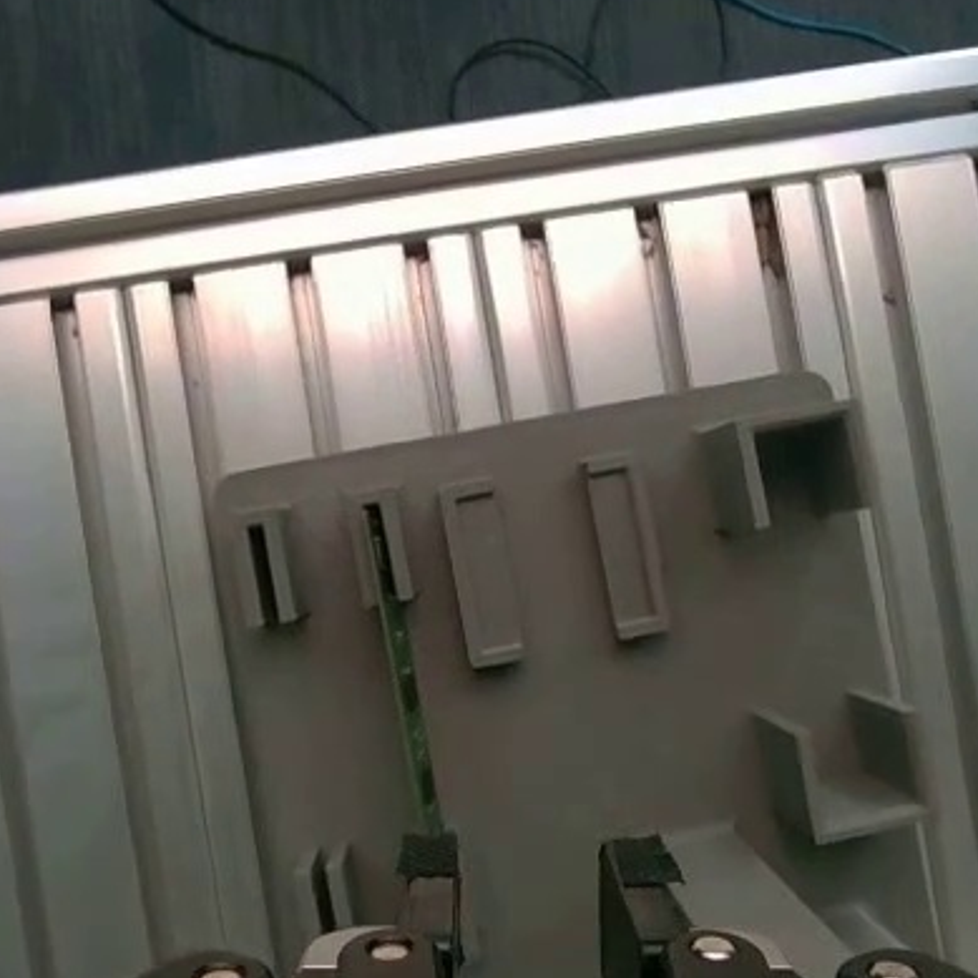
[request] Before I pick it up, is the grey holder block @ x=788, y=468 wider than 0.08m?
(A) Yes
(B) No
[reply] B
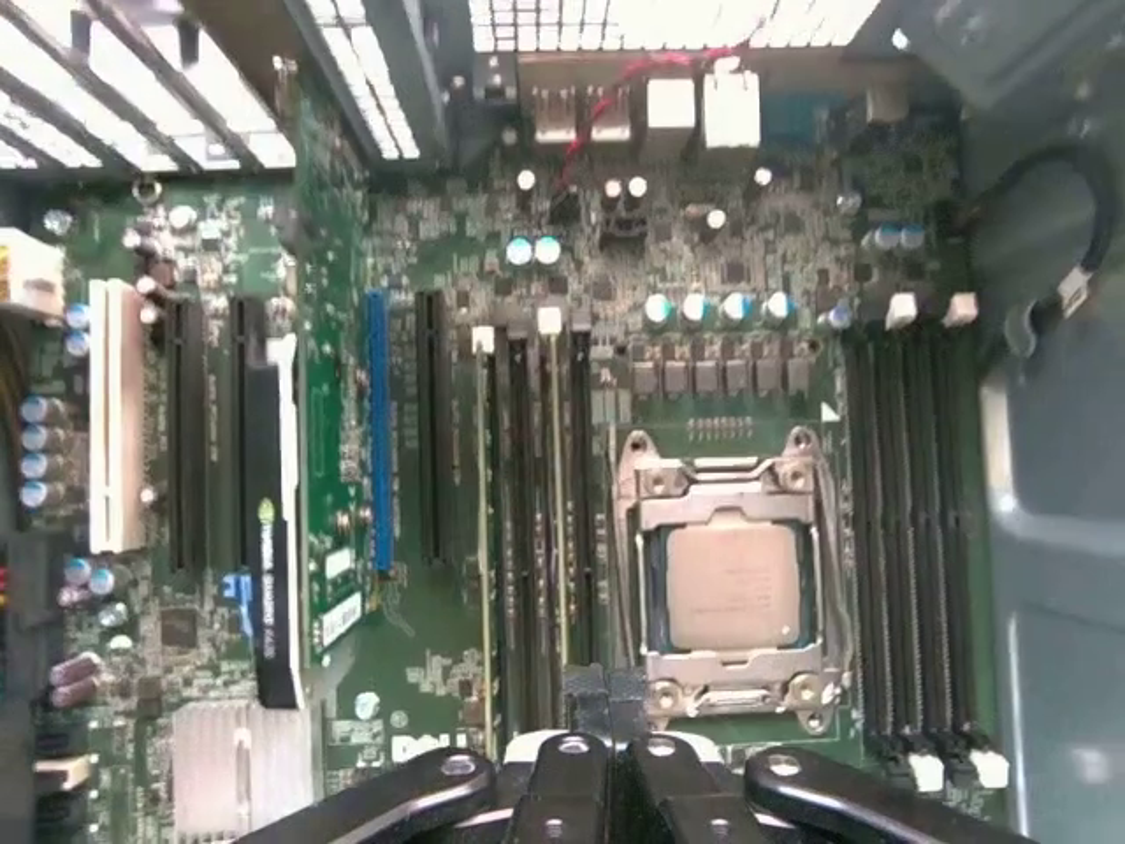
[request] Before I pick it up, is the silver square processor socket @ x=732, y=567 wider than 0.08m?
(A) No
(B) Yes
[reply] A
